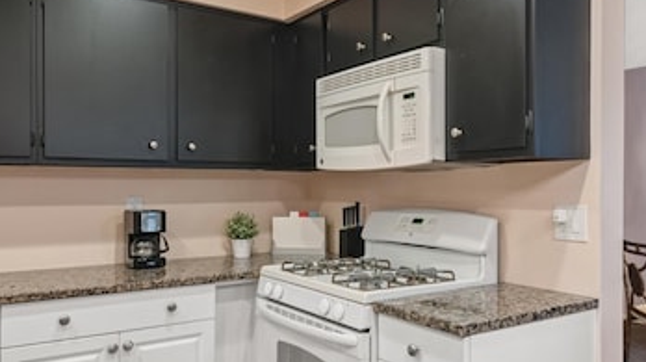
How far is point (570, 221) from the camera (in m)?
2.002
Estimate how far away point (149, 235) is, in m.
2.691
